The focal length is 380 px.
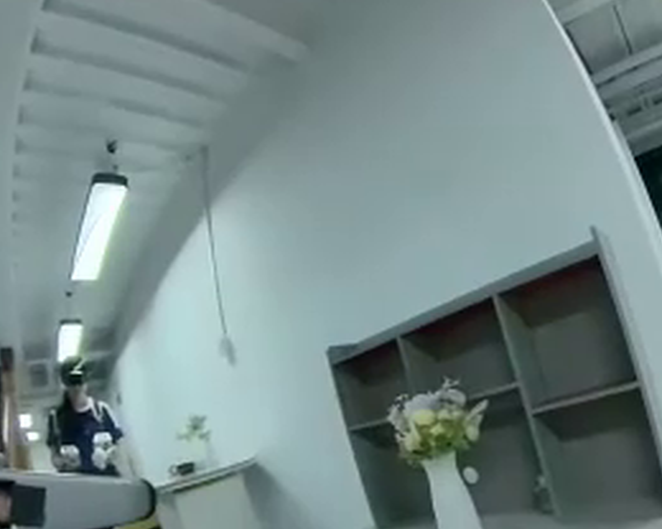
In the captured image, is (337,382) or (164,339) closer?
(337,382)

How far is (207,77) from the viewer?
87.47 inches

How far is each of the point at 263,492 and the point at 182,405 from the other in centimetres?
113.4

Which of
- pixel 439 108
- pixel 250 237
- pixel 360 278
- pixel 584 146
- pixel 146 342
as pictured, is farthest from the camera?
pixel 146 342

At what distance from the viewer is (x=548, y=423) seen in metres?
0.700

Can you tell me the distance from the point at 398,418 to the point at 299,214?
1006 millimetres

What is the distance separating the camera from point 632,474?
0.556 metres

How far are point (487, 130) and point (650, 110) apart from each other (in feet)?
8.672

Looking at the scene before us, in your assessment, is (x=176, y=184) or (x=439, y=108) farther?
(x=176, y=184)

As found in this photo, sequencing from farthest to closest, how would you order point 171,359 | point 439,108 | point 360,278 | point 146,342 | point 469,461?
point 146,342 → point 171,359 → point 360,278 → point 439,108 → point 469,461

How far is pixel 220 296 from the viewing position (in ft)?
7.199

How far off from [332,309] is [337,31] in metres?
1.167

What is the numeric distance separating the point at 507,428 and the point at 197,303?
2049 mm

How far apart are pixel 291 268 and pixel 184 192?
1.545m

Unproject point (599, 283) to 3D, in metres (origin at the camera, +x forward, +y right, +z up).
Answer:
(0.693, 0.562, -0.016)

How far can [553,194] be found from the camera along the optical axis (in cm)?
82.1

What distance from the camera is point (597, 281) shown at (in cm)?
69.9

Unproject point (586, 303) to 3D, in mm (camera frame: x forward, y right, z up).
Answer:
(710, 544, -64)

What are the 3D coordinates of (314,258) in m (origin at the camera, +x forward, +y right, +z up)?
(1.531, -0.062, 0.024)

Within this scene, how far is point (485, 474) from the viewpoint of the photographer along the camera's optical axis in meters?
0.865

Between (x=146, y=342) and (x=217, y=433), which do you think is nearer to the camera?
(x=217, y=433)

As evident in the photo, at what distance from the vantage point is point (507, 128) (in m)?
0.948

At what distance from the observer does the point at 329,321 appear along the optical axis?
1425 mm
